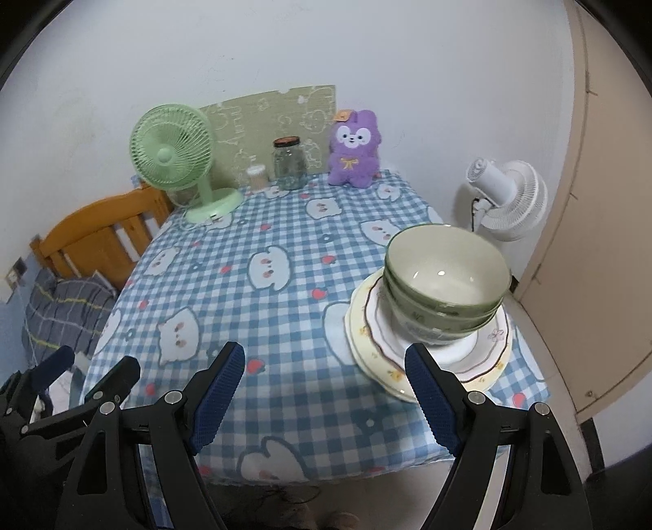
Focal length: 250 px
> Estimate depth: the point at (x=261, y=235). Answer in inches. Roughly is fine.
Around 20 in.
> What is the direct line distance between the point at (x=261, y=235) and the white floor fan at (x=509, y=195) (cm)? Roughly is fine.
It comes to 71 cm.
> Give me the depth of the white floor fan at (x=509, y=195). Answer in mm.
About 580 mm.
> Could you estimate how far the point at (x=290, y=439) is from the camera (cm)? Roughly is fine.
22 cm from the camera.
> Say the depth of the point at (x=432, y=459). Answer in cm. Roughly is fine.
Depth: 20 cm.
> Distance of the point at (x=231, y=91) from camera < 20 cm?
No
